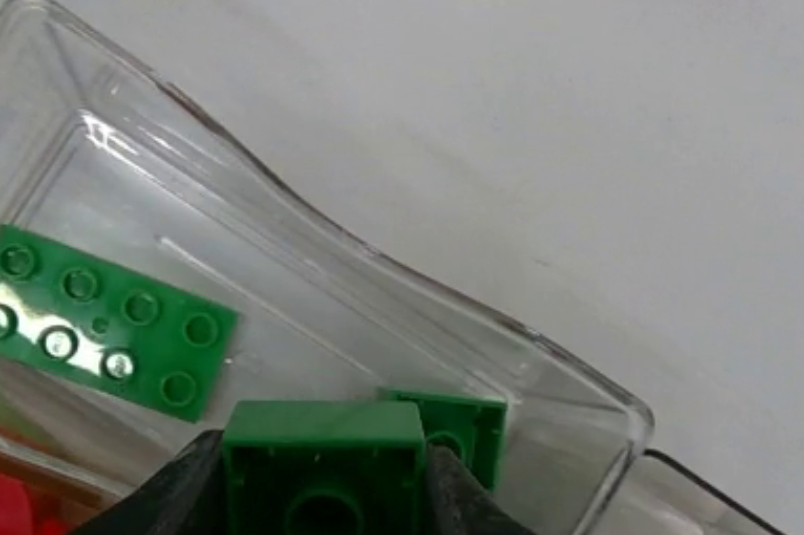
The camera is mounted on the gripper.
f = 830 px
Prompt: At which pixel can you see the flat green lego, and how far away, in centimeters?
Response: column 97, row 319, 21.1 centimeters

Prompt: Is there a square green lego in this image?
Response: yes

